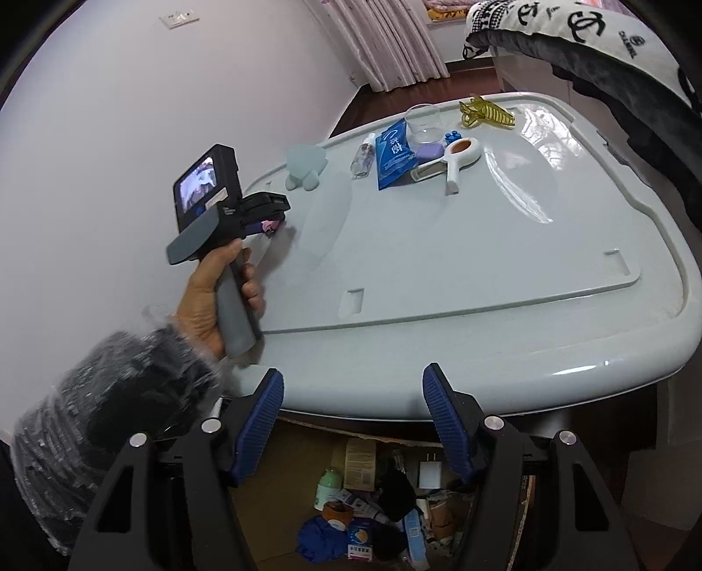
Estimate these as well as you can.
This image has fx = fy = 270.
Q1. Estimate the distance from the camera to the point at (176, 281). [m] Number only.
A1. 0.55

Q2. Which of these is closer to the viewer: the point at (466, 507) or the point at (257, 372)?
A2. point at (257, 372)

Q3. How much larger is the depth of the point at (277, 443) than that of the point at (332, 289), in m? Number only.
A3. 0.14

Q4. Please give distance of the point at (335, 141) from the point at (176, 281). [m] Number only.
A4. 0.48

